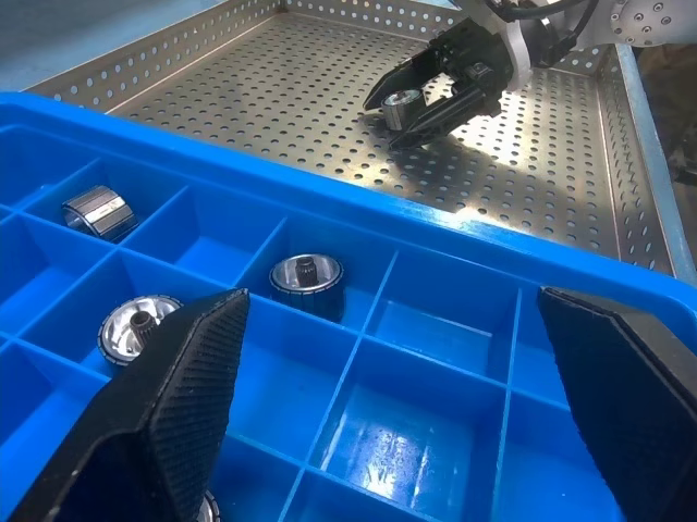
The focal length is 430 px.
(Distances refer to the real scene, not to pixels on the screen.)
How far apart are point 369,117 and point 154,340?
33.5cm

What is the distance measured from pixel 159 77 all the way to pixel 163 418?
1.336 ft

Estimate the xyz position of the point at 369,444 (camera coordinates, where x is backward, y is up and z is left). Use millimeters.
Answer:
(-171, -71, -10)

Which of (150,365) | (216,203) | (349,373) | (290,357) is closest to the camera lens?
(150,365)

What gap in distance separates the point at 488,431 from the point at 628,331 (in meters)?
0.100

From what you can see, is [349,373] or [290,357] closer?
[349,373]

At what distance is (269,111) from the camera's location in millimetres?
369

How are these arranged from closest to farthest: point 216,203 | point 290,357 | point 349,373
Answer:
point 349,373 < point 290,357 < point 216,203

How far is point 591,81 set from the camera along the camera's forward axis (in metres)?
0.476

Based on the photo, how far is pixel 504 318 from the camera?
196 millimetres

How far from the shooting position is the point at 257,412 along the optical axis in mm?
175

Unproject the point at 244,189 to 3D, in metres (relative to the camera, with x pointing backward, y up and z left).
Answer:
(-0.210, 0.038, 0.049)

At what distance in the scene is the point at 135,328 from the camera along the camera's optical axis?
16.8cm

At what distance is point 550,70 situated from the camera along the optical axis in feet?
1.600

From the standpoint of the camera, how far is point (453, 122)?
1.054ft

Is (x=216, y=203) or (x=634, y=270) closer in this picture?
(x=634, y=270)

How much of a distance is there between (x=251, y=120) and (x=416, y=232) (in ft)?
0.747

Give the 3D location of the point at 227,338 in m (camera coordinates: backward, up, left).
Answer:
(-0.089, -0.015, 0.024)

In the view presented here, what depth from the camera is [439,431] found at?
176 millimetres

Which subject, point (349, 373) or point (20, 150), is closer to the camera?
point (349, 373)

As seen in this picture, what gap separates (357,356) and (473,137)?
0.860ft

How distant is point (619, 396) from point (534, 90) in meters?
0.453

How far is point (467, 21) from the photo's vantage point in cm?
30.7
